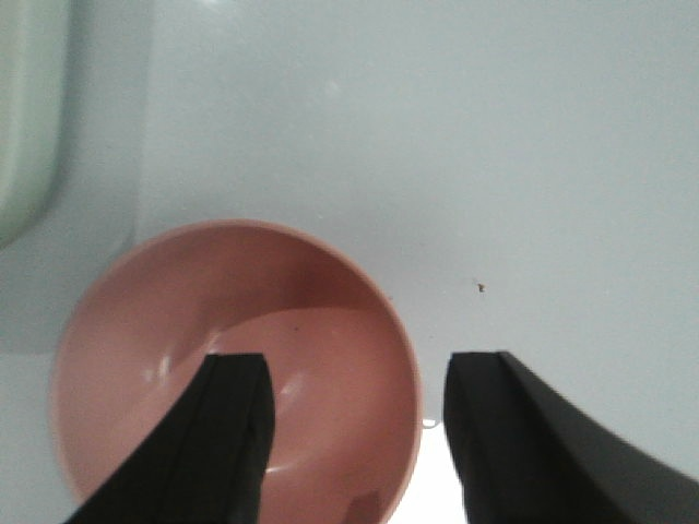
<question>How far does the camera sit from point (628, 95) (centimetres)?</question>
<answer>24.3cm.</answer>
<question>Along the viewing direction, how far away is point (315, 63) (centimetres)?</question>
<answer>24.2cm.</answer>
<question>What's the distance from my viewpoint to point (211, 170) (centimetres)?</question>
<answer>23.8cm.</answer>
